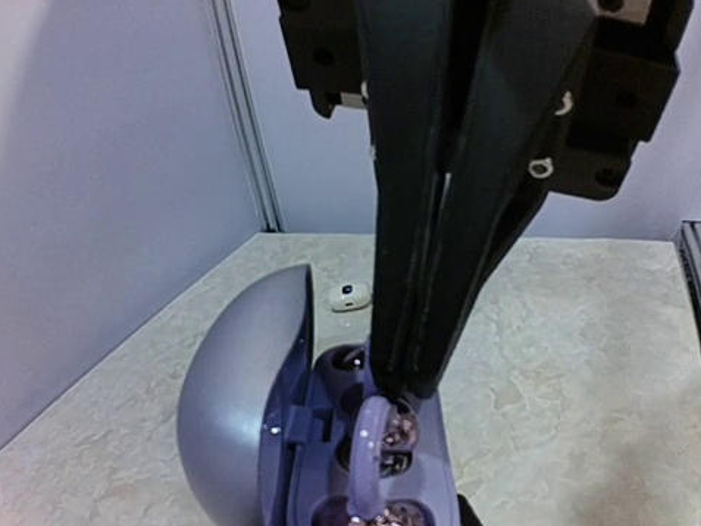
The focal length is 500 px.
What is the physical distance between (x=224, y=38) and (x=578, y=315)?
0.73m

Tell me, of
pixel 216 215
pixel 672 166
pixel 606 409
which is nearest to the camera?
pixel 606 409

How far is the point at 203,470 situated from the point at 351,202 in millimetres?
839

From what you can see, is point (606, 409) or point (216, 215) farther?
point (216, 215)

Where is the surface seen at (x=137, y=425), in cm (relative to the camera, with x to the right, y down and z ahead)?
(-22.8, 17.3, 48.4)

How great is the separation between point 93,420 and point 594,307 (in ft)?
1.90

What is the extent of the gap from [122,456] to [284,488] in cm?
46.0

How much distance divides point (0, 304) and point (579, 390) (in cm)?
63.4

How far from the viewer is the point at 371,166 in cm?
83.7

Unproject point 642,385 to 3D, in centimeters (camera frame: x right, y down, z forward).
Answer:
(26.5, 11.2, 39.3)

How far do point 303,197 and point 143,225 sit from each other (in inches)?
12.79

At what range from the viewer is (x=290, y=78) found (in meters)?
0.83

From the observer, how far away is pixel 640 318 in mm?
478

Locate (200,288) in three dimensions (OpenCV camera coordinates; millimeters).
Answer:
(-233, 40, 755)

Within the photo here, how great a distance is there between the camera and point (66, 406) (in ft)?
1.74

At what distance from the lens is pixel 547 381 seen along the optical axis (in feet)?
1.42

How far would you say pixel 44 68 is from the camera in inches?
20.74

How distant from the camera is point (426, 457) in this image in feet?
0.25

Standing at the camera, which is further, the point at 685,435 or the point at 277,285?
the point at 685,435

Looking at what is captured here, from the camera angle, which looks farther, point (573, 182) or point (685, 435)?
point (685, 435)

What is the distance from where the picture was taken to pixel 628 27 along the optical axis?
93mm

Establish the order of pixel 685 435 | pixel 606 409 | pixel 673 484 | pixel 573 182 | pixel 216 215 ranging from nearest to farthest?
pixel 573 182 < pixel 673 484 < pixel 685 435 < pixel 606 409 < pixel 216 215

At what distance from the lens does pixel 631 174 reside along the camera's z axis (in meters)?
0.65
